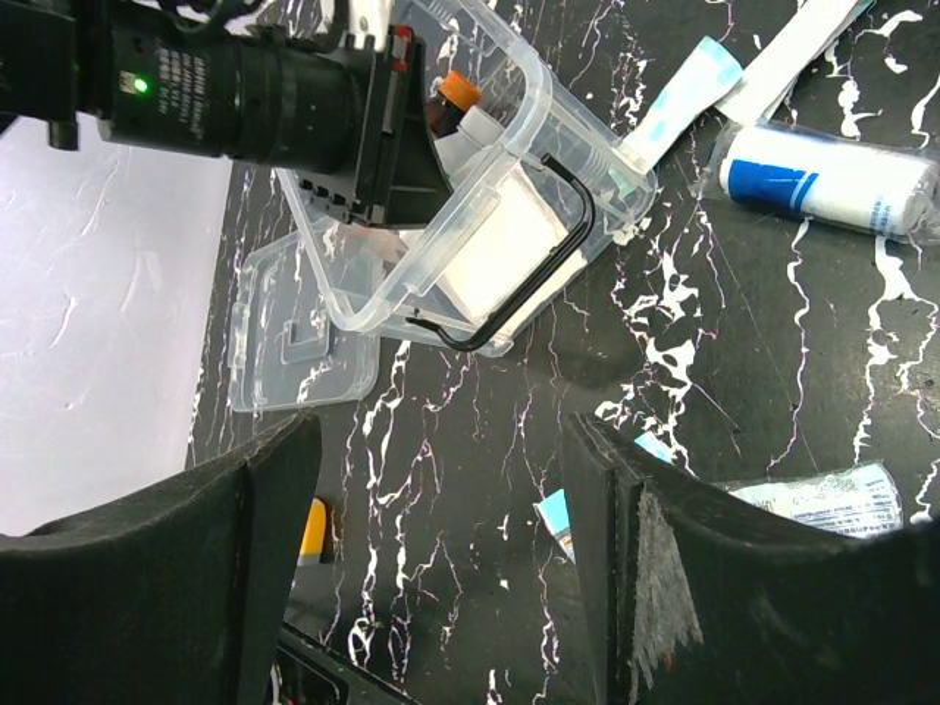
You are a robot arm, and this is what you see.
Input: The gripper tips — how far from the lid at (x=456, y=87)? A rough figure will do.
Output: About 33 centimeters.
